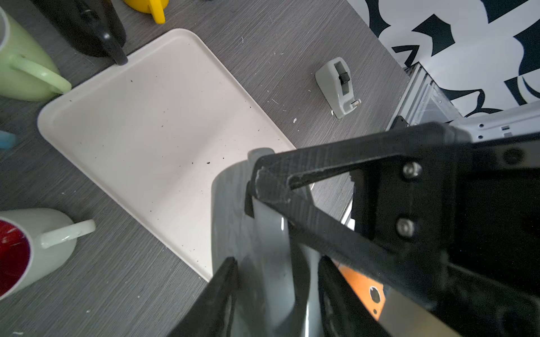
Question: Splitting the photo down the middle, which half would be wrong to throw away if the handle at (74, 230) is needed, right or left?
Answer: Left

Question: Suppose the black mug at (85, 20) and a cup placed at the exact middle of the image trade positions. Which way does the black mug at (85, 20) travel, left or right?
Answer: Right

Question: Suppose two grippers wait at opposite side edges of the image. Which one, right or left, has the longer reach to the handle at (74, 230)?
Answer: Right

